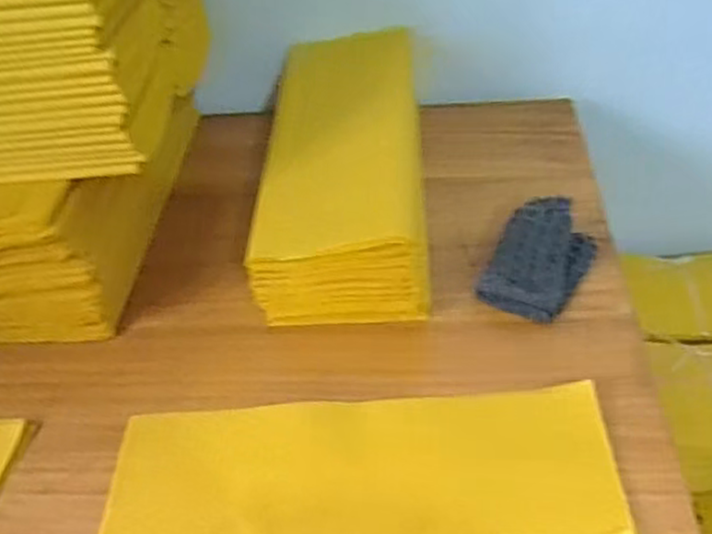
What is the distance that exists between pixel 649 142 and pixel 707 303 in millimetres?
366

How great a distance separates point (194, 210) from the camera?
2.146ft

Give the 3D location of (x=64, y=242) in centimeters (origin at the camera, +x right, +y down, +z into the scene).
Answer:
(-20.3, -1.7, 48.9)

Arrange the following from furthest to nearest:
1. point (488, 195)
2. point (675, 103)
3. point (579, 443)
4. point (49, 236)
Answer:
point (675, 103) → point (488, 195) → point (49, 236) → point (579, 443)

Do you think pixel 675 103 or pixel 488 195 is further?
pixel 675 103

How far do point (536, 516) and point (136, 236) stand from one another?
15.00 inches

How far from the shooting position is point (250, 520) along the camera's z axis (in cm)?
42.9

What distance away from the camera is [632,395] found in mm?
470

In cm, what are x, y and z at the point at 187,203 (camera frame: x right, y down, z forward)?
(-15.9, -5.9, 66.0)

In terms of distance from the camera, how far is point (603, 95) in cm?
106.9

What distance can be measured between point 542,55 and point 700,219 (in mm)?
349

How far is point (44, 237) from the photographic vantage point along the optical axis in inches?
18.76

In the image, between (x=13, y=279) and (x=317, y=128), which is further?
(x=317, y=128)

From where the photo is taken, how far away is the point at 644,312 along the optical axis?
82.6 cm

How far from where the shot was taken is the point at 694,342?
0.761 metres

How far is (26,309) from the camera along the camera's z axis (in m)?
0.541

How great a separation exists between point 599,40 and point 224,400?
0.821m

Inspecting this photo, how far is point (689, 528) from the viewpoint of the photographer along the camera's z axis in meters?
0.403

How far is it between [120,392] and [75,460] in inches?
2.34

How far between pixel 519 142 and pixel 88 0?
0.429m

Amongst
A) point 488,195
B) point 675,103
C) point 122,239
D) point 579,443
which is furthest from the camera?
point 675,103

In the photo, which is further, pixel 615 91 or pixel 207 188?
pixel 615 91

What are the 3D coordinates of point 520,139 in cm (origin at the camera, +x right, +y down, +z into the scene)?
(16.7, -12.9, 70.9)
